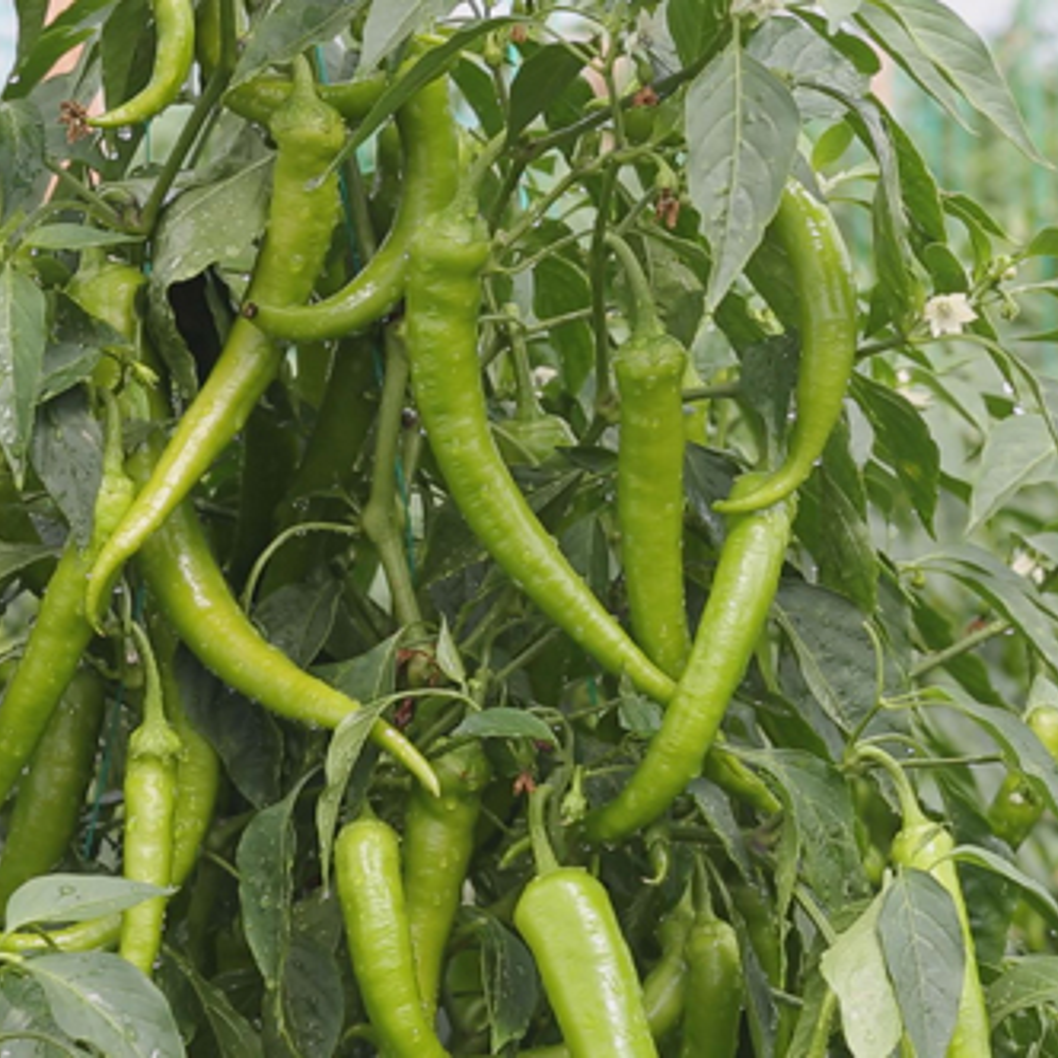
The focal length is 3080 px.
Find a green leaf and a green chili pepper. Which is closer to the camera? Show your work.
Green leaf: at (737, 157), depth ≈ 87.2 cm
Green chili pepper: at (246, 342), depth ≈ 97.9 cm
Depths: 87.2 < 97.9
Closer to the camera: green leaf
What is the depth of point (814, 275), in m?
0.952
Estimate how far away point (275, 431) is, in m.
1.048
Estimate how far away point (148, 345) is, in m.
1.010
